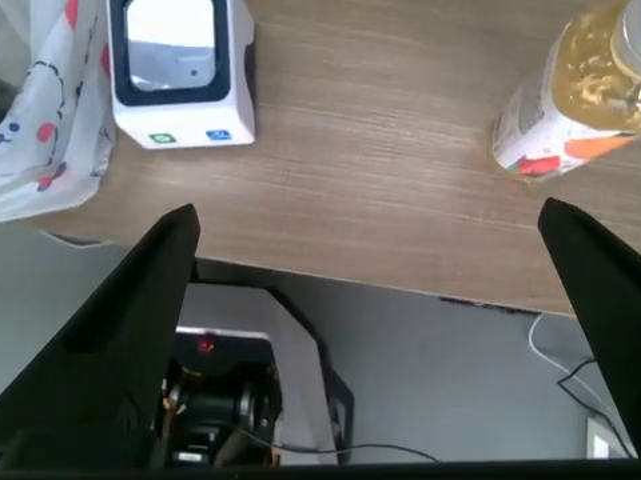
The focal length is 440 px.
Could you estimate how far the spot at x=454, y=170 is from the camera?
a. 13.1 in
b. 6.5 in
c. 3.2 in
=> a
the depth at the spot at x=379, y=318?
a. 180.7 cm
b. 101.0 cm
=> b
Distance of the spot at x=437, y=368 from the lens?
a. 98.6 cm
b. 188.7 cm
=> a
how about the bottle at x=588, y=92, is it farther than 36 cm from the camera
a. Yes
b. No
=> b
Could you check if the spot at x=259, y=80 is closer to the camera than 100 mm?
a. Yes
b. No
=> b
